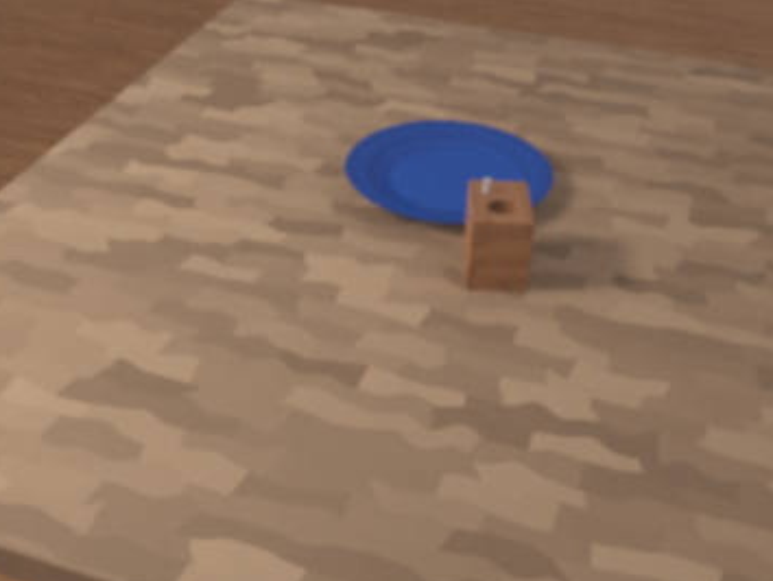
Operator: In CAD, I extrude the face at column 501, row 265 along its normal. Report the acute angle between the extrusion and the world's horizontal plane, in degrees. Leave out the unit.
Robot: 0
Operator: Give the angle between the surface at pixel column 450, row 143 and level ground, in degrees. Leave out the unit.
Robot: 17
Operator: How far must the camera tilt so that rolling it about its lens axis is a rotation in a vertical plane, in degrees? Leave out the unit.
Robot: 36
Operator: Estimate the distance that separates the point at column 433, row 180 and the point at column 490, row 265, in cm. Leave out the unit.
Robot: 16.7
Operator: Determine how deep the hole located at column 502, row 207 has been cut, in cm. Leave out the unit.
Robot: 0.8
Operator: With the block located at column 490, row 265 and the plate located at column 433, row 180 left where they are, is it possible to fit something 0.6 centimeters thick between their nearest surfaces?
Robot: Yes.
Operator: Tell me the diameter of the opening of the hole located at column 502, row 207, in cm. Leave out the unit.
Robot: 2.3
